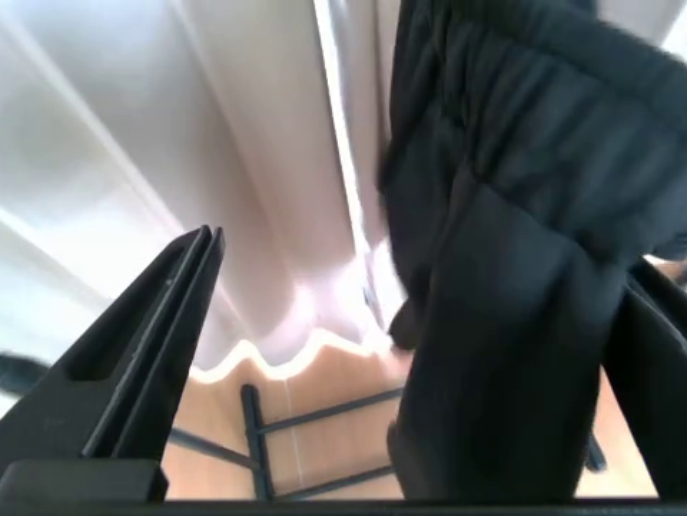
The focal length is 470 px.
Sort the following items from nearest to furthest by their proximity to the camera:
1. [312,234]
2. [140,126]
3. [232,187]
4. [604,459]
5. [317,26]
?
[317,26]
[140,126]
[232,187]
[312,234]
[604,459]

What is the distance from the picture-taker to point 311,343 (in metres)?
1.276

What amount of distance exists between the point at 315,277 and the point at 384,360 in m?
0.420

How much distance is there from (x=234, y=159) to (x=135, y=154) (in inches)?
4.63

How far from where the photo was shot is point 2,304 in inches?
31.49

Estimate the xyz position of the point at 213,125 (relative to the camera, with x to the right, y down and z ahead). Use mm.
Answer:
(-153, -157, 561)

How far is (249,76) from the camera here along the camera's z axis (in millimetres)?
506

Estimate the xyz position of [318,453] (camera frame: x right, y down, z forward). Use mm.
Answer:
(-62, 477, 1151)

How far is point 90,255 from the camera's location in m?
0.725

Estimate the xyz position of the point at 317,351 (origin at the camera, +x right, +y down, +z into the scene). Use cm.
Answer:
(-7.2, 25.2, 128.0)

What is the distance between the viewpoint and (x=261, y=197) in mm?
697

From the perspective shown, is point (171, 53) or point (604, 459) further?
point (604, 459)

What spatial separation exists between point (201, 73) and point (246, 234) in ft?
0.994

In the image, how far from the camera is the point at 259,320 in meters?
1.013

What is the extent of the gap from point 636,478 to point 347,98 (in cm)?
108.1

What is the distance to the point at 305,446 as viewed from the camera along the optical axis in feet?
3.814

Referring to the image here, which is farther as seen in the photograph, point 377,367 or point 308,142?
point 377,367

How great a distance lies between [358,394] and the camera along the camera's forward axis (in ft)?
3.967

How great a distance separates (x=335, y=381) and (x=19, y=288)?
0.735 metres

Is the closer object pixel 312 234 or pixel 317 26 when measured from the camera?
pixel 317 26

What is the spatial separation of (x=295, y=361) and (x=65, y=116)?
0.889 m

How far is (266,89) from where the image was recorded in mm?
519

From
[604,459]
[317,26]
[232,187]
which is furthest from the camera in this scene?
[604,459]
